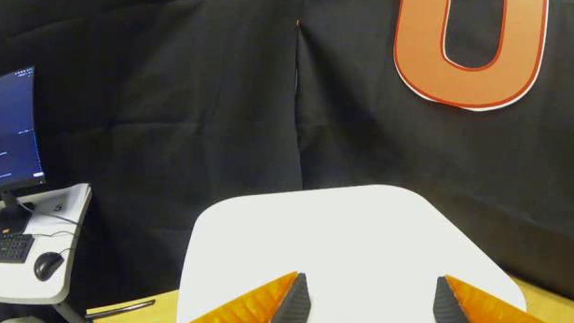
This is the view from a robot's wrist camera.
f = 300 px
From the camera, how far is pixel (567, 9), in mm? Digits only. 200
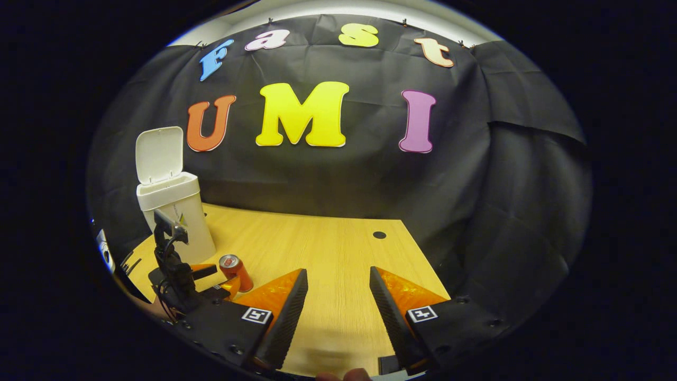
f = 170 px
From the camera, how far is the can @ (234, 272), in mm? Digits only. 280
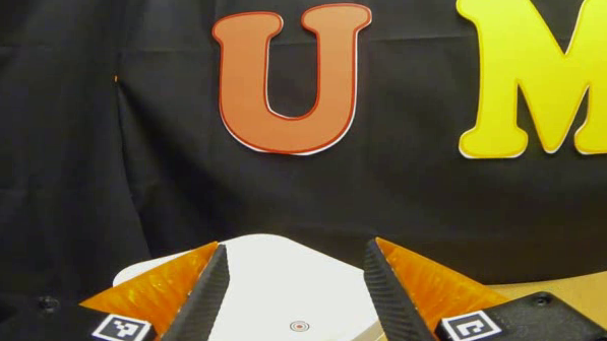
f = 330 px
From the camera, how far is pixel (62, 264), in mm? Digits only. 602
